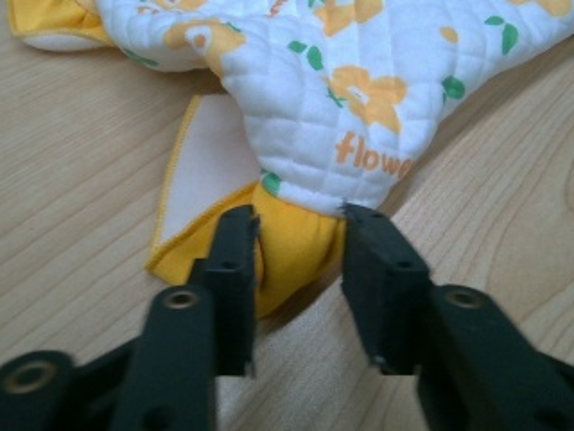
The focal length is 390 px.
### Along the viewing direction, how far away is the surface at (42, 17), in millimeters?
176 millimeters.

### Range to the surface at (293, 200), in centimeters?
9.6 centimeters.

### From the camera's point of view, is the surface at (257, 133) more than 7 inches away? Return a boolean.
False

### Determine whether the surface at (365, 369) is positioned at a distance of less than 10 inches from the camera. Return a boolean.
True

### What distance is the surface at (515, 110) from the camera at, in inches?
6.2 inches.

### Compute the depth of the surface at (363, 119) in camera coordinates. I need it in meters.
0.098 meters.

